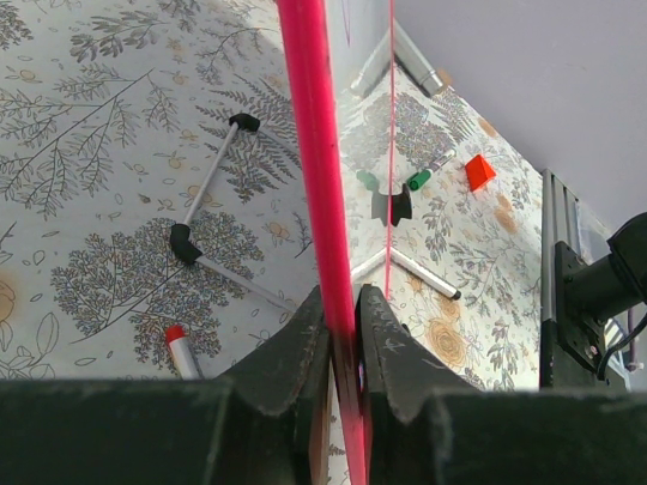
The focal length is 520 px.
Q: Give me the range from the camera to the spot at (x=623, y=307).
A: approx. 54.3 cm
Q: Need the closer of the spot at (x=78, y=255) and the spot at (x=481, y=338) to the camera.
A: the spot at (x=78, y=255)
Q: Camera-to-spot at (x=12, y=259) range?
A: approx. 24.7 cm
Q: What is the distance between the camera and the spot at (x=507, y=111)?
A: approx. 81.1 cm
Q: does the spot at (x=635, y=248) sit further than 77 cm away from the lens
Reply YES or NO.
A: NO
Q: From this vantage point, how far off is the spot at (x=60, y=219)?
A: approx. 27.3 cm
